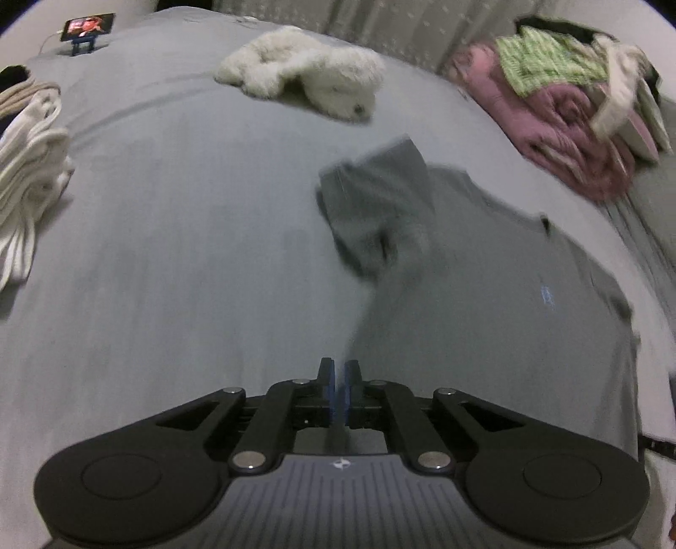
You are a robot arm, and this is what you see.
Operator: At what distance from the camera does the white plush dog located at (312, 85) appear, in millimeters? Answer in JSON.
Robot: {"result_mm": 397}
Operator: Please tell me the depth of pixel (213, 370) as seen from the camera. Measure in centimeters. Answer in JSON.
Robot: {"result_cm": 16.5}
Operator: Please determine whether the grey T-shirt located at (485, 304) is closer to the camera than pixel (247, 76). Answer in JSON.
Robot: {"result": true}
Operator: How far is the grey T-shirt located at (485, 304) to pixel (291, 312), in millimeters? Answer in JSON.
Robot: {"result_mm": 182}
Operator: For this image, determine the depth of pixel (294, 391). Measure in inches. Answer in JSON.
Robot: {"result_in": 4.0}
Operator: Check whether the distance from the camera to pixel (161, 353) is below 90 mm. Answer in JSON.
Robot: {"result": false}
